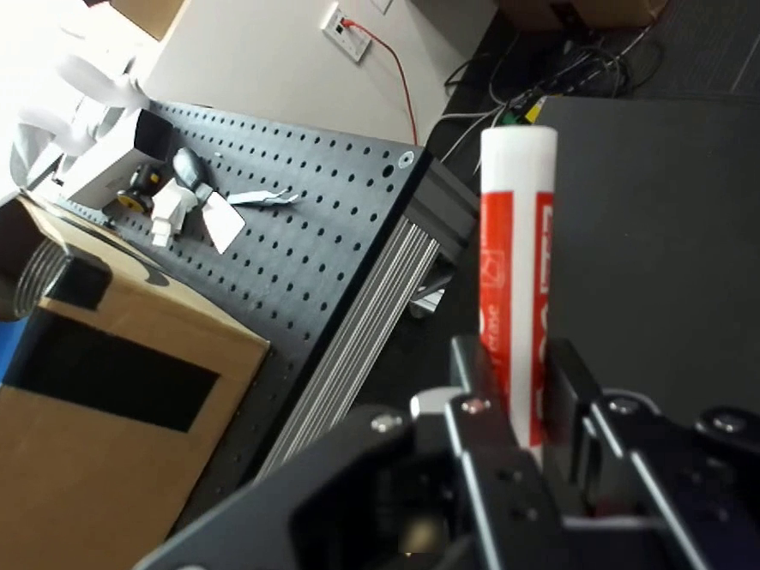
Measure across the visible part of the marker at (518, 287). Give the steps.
True size ≈ 1.6 cm
Opposite edges: (480, 286), (548, 289)
Apparent size = √((548 - 480)² + (289 - 286)²) = 68 px
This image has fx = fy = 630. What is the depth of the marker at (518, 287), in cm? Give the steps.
Depth = focal length × true size / apparent size = 630 × 1.6 / 68 = 14.8 cm
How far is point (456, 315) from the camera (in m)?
0.49
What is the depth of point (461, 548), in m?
0.09
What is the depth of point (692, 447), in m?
0.11
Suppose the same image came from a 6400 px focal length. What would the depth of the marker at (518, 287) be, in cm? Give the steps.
Depth = focal length × true size / apparent size = 6400 × 1.6 / 68 = 150.6 cm
